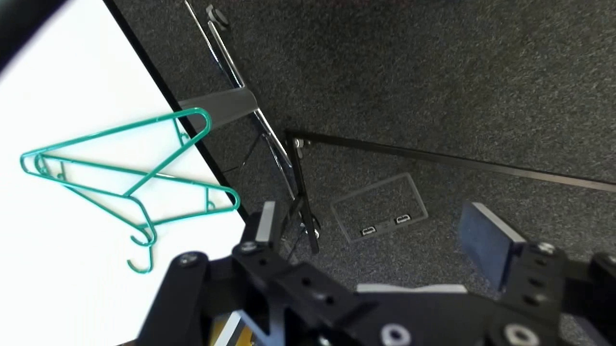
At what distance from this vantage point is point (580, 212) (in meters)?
1.156

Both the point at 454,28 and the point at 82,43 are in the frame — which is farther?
the point at 454,28

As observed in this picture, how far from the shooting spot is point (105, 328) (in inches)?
30.87

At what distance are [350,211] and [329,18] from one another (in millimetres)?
722

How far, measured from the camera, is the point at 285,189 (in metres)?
1.360

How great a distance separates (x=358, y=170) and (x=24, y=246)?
1.006 meters

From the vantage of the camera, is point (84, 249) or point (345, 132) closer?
point (84, 249)

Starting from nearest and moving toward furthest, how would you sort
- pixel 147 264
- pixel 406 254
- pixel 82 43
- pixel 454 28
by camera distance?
1. pixel 82 43
2. pixel 147 264
3. pixel 454 28
4. pixel 406 254

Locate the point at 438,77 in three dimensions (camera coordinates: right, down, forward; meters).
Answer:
(0.454, -0.320, 1.103)

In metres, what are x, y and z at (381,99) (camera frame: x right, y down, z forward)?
(0.279, -0.260, 1.166)

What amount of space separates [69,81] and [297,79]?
0.768 m

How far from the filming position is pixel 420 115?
1155 mm

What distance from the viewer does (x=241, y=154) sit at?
1350mm

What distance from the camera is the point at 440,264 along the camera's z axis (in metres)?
1.332

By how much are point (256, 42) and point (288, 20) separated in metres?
0.140

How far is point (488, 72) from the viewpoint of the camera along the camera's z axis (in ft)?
3.502

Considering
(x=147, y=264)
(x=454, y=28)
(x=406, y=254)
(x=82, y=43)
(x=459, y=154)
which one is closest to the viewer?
(x=82, y=43)

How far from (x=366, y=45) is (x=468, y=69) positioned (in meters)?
0.341

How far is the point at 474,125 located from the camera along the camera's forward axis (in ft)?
3.705

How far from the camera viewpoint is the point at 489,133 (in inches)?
44.40

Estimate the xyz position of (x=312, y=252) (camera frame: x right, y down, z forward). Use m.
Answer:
(0.036, 0.321, 1.320)

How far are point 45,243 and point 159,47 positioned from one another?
0.854 metres

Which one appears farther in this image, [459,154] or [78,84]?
[459,154]
